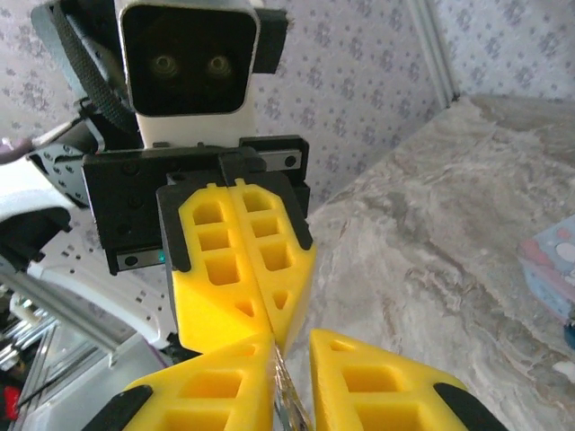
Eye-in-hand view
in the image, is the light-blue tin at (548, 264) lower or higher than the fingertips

The light-blue tin at (548, 264) is higher in the image.

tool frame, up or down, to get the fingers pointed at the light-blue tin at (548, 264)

It's down.

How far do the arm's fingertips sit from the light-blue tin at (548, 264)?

My estimate: 37.8 cm.

